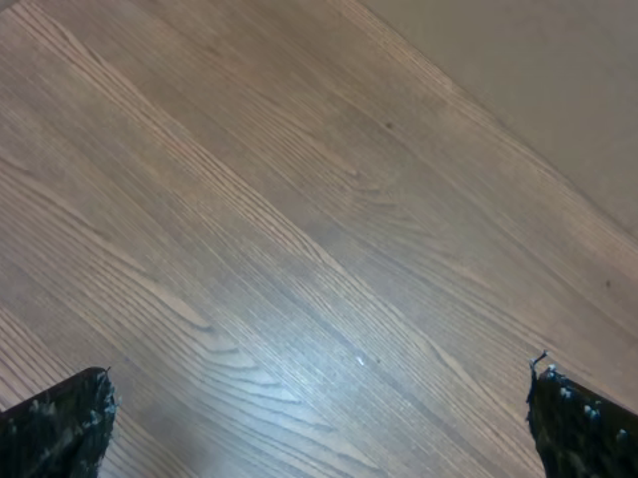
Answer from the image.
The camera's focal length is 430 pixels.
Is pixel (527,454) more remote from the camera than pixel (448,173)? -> no
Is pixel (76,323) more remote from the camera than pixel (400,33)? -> no
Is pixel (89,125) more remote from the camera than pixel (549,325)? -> no
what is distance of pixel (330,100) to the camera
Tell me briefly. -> Around 624 mm.
